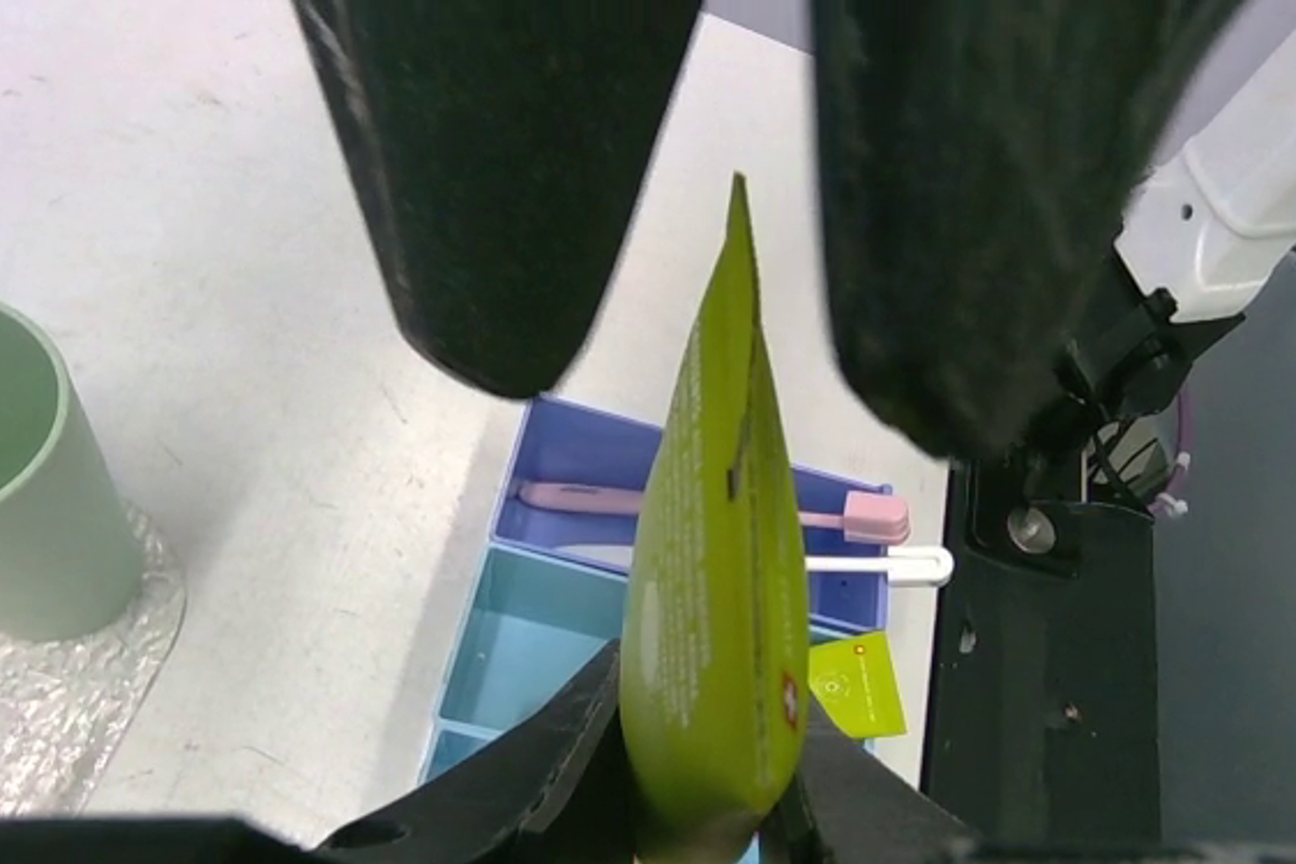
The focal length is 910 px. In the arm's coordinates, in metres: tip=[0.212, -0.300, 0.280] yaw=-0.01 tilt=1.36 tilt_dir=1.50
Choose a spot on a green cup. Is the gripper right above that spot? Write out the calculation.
Green cup: pixel (70, 563)
Going straight down, the gripper lands at: (698, 667)
Error right in the image: about -0.180 m
Error up in the image: about 0.085 m
Image right, in the arm's axes = (cos(yaw), sin(yaw)) = (cos(-0.01), sin(-0.01)) = (1.000, -0.010)
Image up, in the arm's axes = (-sin(yaw), cos(yaw)) = (0.010, 1.000)
Move = error right * image right + error up * image up = -0.180 * (1.000, -0.010) + 0.085 * (0.010, 1.000) = (-0.179, 0.087) m
Goal = tip + move = (0.212, -0.300) + (-0.179, 0.087) = (0.033, -0.213) m
Length of the move = sqrt((-0.179)^2 + 0.087^2) = 0.199 m
Lined up (within 0.02 m)? 0.199 >= 0.02, so no
